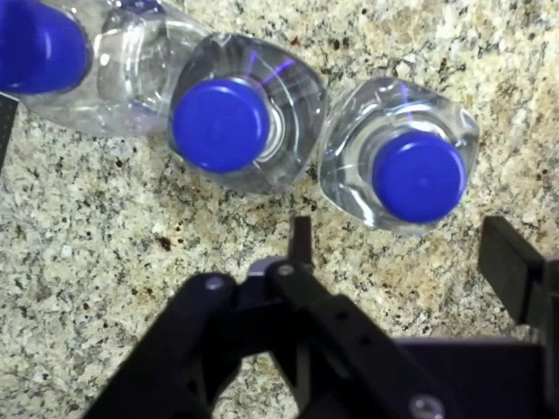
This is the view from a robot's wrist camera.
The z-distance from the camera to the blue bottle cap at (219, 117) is 14.0 cm.
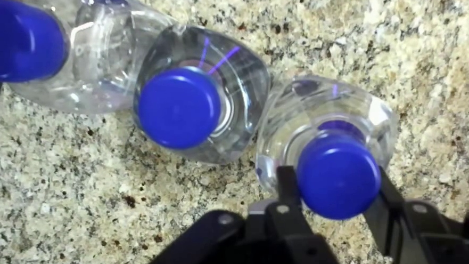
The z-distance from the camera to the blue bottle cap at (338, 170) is 13.8 cm.
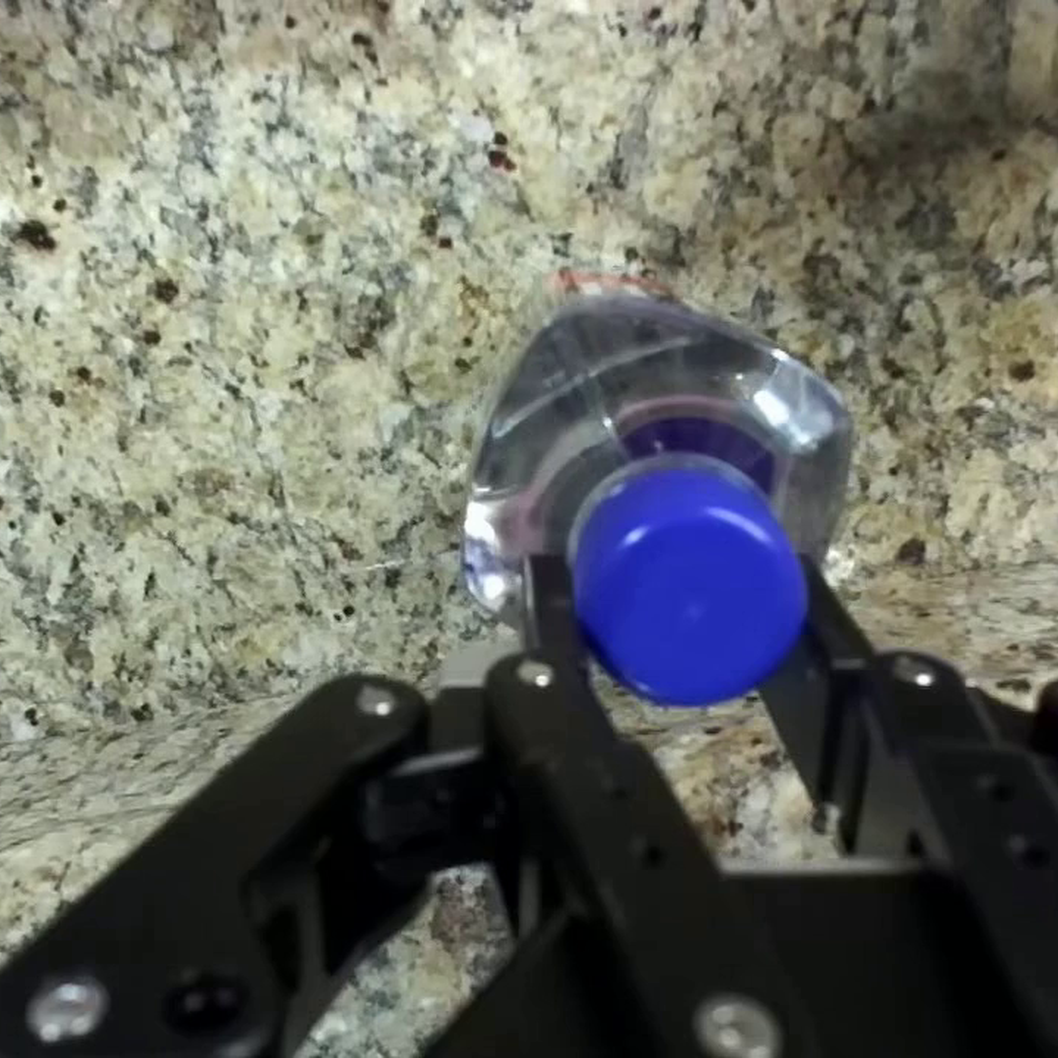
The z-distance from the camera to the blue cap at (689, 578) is 13.8 cm.
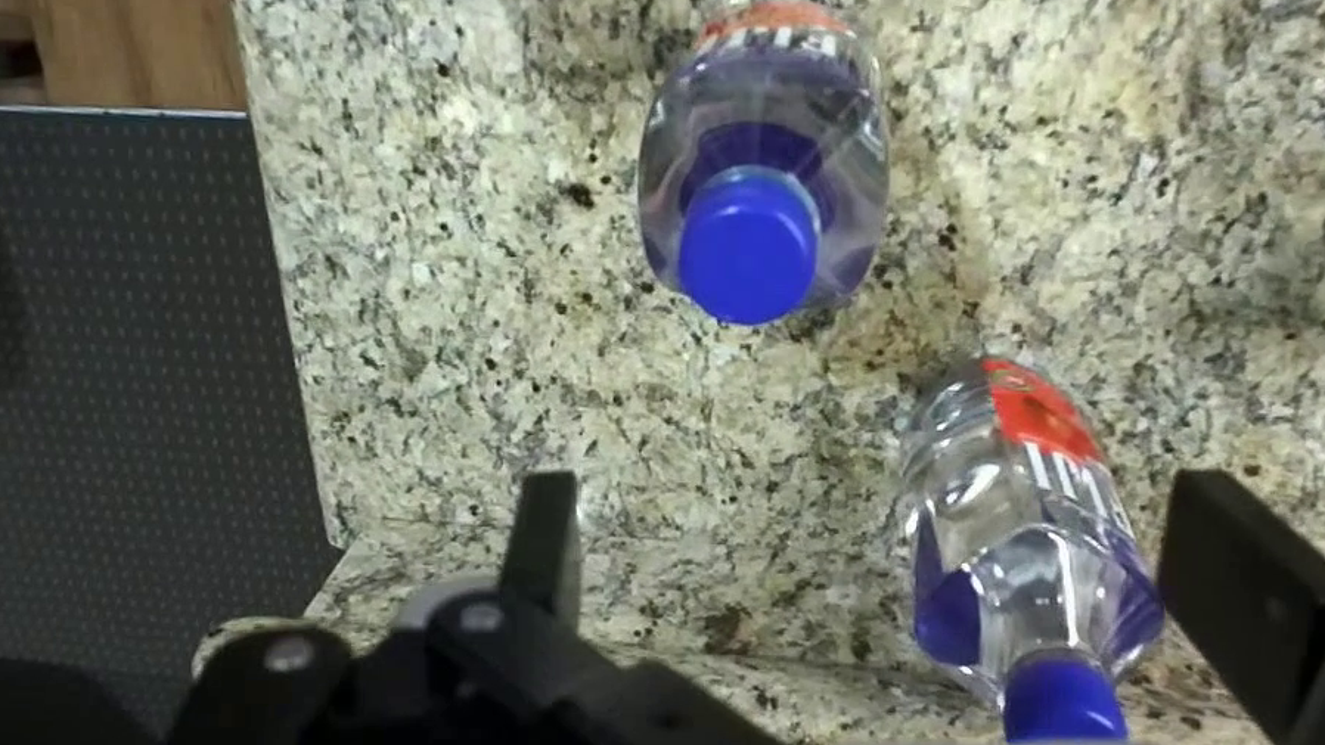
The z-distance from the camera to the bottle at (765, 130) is 24.4 cm.
